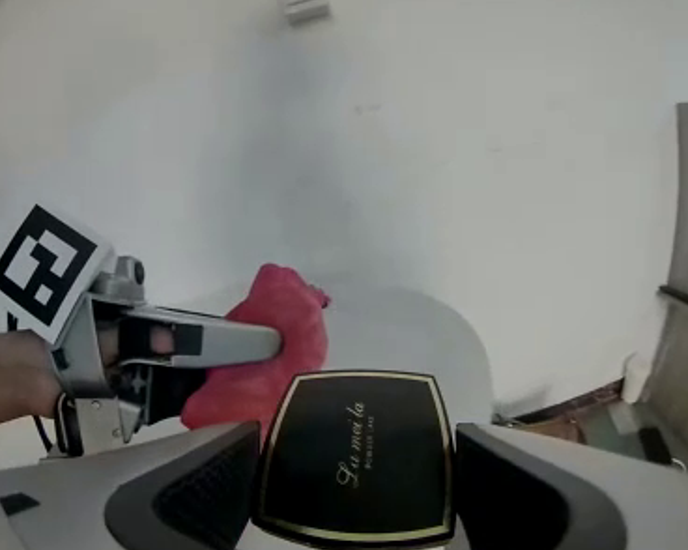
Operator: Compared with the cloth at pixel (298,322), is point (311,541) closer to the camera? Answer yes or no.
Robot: Yes.
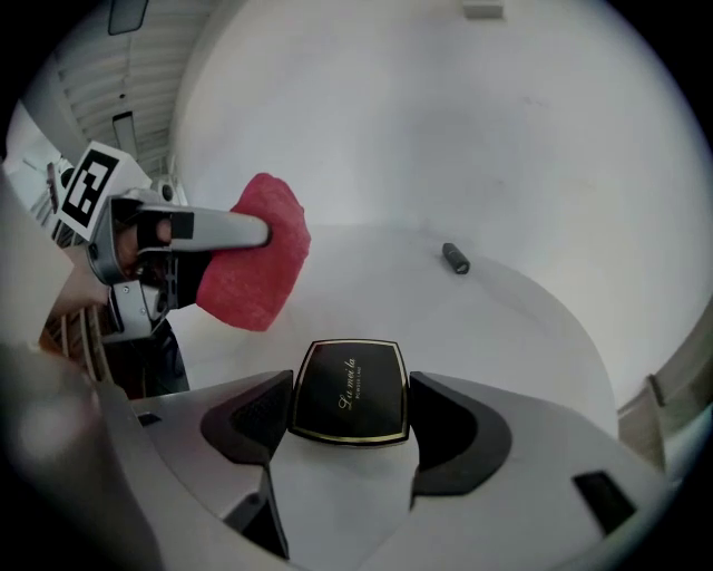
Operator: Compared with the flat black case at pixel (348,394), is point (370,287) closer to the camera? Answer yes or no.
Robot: No.
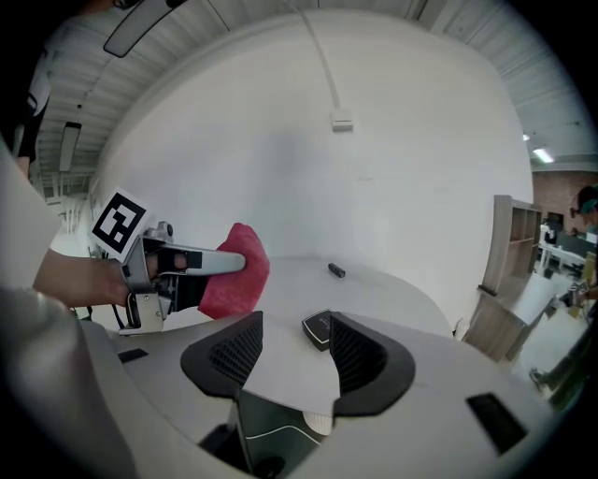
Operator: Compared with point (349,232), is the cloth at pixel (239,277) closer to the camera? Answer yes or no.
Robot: Yes.
